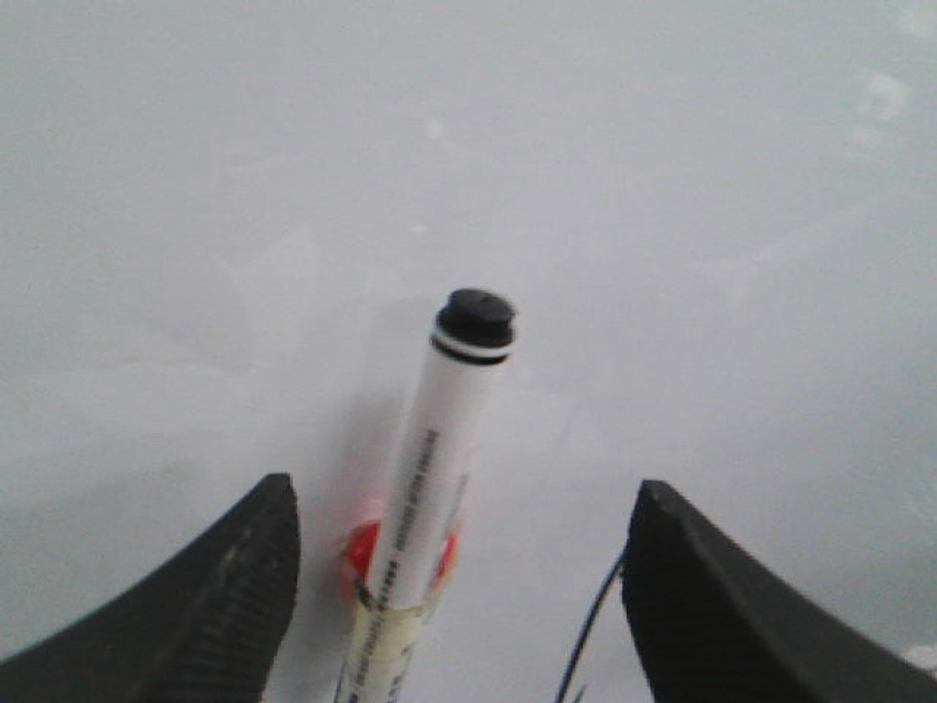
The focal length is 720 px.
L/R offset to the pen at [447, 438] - left by 0.3 cm
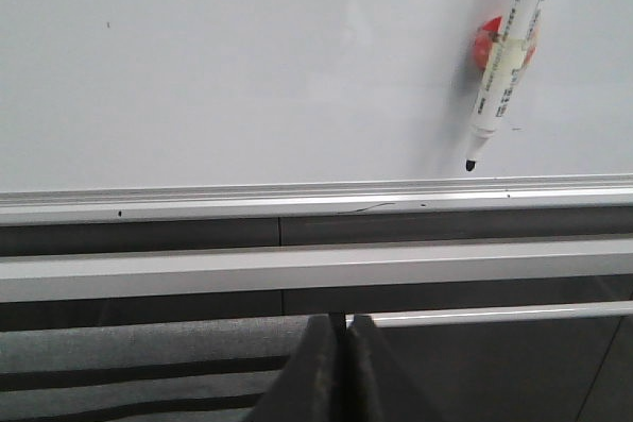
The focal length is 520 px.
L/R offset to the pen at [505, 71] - right by 7.6 cm
